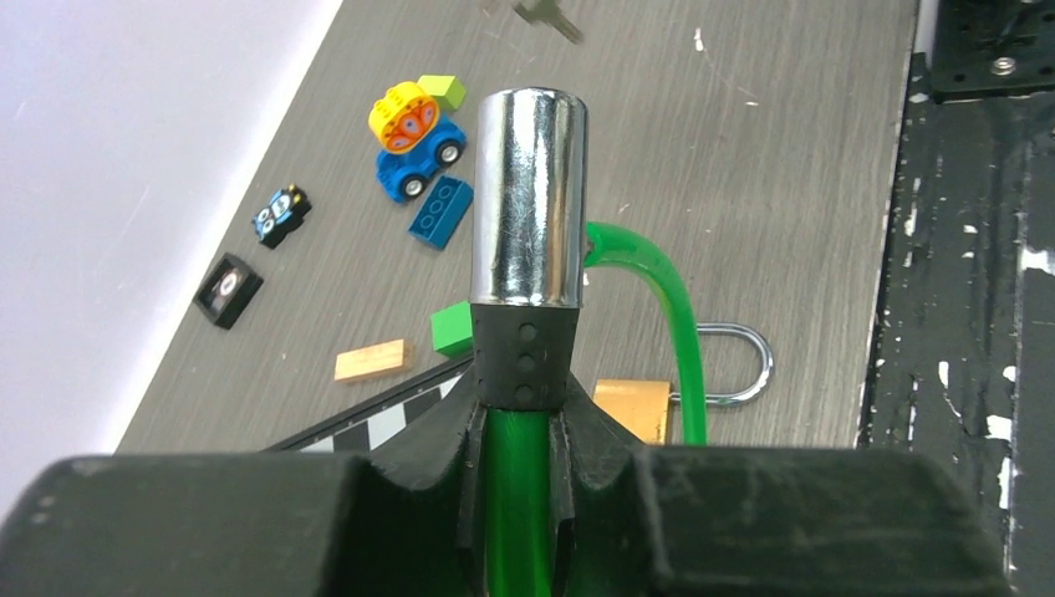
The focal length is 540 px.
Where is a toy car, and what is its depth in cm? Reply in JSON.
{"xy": [280, 218], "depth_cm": 60.2}
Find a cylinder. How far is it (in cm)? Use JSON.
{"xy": [529, 236], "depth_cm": 9.2}
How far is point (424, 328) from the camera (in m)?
0.465
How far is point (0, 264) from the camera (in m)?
0.531
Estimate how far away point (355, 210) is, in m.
0.575
